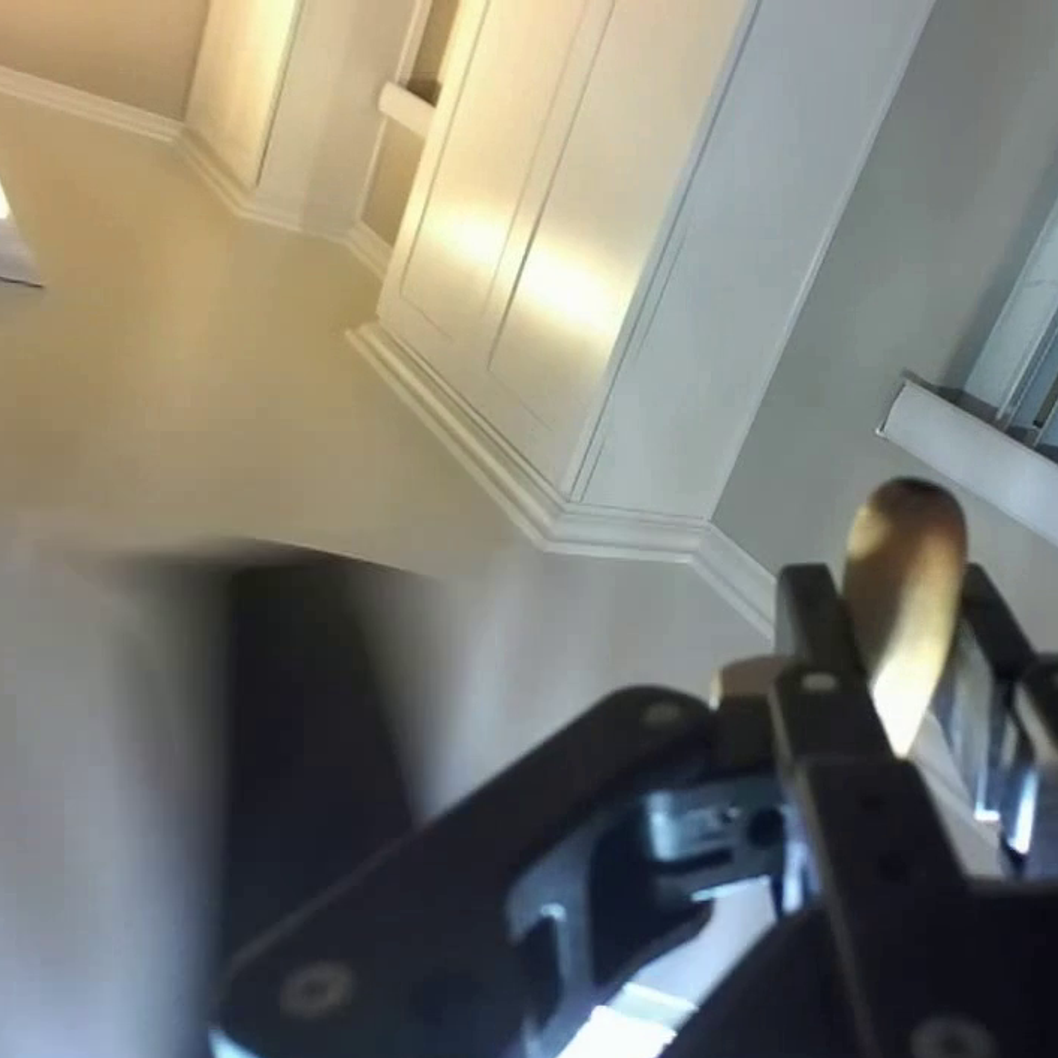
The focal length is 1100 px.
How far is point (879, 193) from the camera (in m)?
1.799
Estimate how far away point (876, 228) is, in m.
1.803
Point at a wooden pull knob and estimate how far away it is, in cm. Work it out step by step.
Pixel: (909, 552)
Opposite edges: (848, 606), (958, 623)
Span in the image = √((958 − 848)² + (623 − 606)²) = 111 px
Actual span ≈ 1.6 cm
Distance from the camera = focal length × actual span / span in the image = 1100 × 1.6 / 111 = 15.9 cm
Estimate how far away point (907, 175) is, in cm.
175.5
